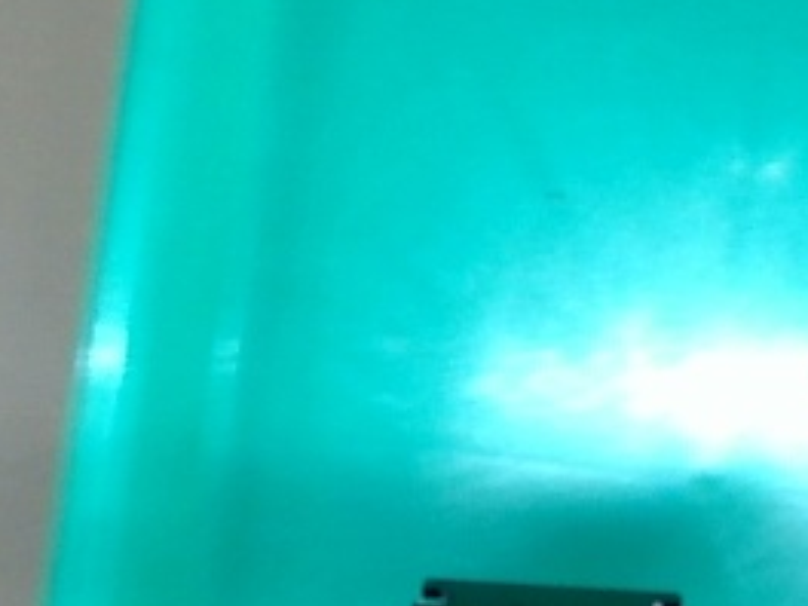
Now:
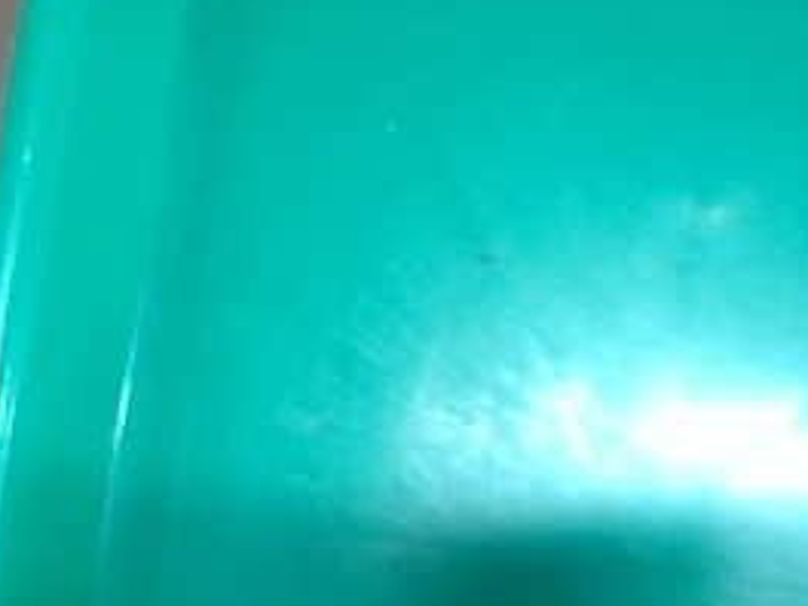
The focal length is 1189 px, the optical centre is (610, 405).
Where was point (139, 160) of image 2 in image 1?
[240, 110]
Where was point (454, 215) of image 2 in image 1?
[525, 158]
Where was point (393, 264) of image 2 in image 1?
[470, 203]
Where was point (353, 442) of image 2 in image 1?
[435, 365]
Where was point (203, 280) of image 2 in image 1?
[299, 218]
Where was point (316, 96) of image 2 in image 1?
[399, 49]
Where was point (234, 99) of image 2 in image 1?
[324, 53]
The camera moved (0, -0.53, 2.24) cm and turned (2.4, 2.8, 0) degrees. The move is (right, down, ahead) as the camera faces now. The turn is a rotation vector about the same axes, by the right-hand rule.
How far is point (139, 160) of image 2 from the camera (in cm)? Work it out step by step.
Match in image 1: (240, 110)
Lens distortion: small
Without the rotation = (240, 110) rotated by (-2.4, -2.8, 0) degrees = (179, 158)
Parallax in x = 179 - 139 = 40 px
Pixels from centre = 179 - 610 = -431 px
Depth = (focal length * move right - pixels from centre * move ahead) / parallax = (1189 * 0 - (-431) * 2.24) / 40 = (0 - (-965.44)) / 40 = 965.44 / 40 = 24.1 cm
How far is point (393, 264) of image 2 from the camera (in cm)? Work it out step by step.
Match in image 1: (470, 203)
Lens distortion: small
Without the rotation = (470, 203) rotated by (-2.4, -2.8, 0) degrees = (412, 253)
Parallax in x = 412 - 393 = 19 px
Pixels from centre = 412 - 610 = -198 px
Depth = (focal length * move right - pixels from centre * move ahead) / parallax = (1189 * 0 - (-198) * 2.24) / 19 = (0 - (-443.52)) / 19 = 443.52 / 19 = 23.3 cm
